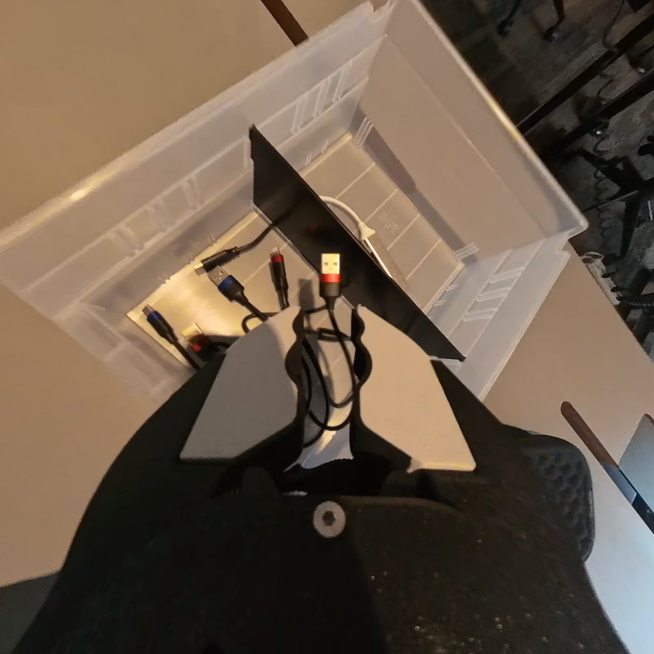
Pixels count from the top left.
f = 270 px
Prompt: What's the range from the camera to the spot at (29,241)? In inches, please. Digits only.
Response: 4

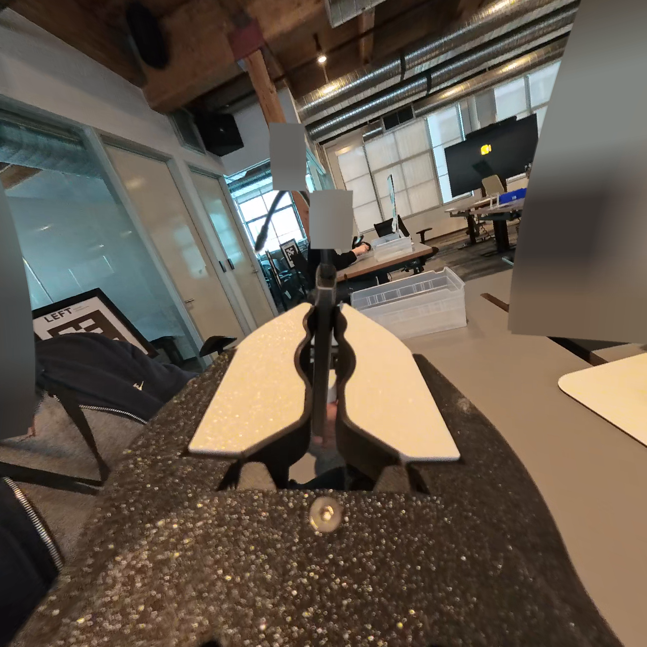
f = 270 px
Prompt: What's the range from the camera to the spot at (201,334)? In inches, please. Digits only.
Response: 107

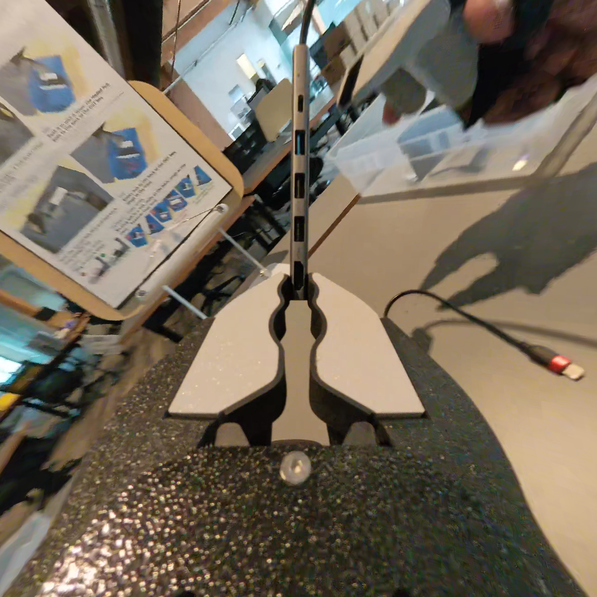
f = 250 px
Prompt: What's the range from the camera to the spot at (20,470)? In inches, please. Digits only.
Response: 67

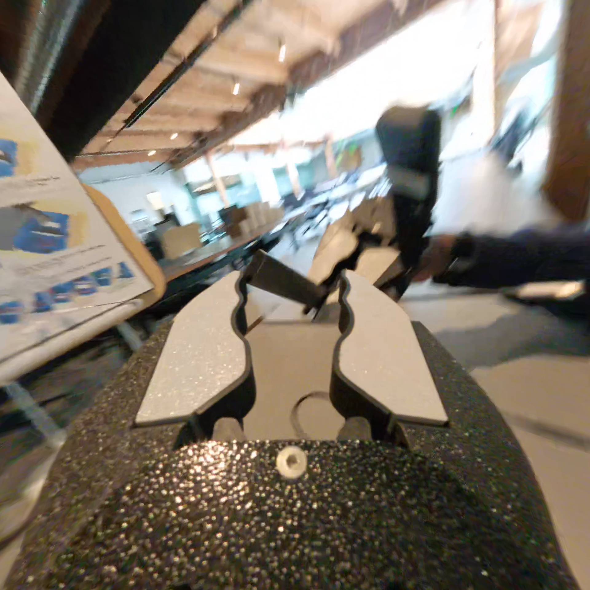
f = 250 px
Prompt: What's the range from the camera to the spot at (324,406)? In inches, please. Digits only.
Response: 12

